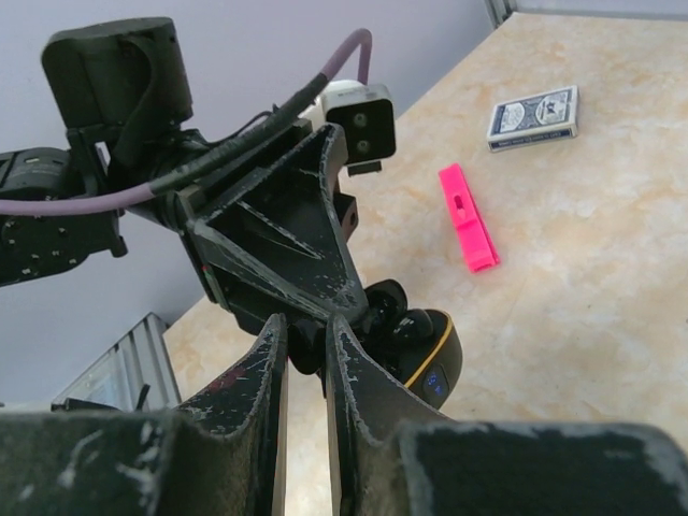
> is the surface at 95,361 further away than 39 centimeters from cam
Yes
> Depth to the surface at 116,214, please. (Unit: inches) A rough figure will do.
11 inches
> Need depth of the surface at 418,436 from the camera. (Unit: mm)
33 millimeters
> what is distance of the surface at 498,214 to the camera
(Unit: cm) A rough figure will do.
48 centimeters
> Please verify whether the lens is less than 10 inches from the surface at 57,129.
No
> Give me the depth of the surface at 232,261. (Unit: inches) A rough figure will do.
8 inches
